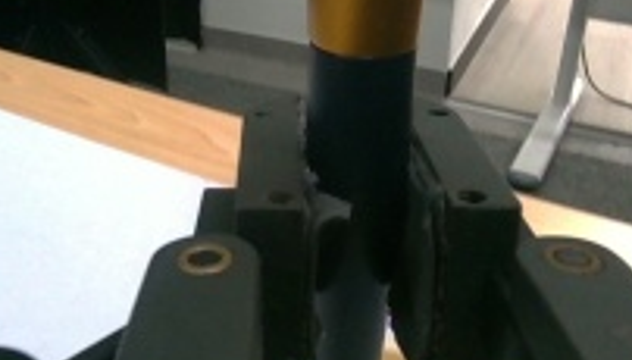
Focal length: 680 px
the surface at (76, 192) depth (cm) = 40.0
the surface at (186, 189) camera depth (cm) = 40.2
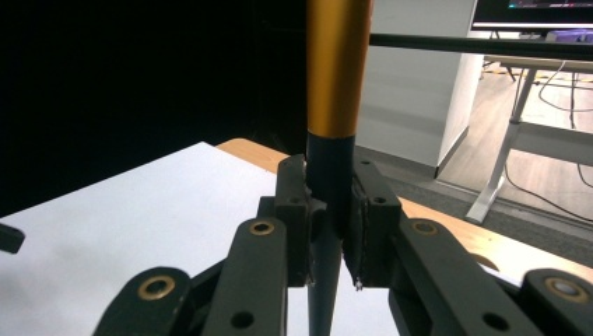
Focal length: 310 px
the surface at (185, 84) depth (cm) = 123.0
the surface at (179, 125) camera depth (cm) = 127.1
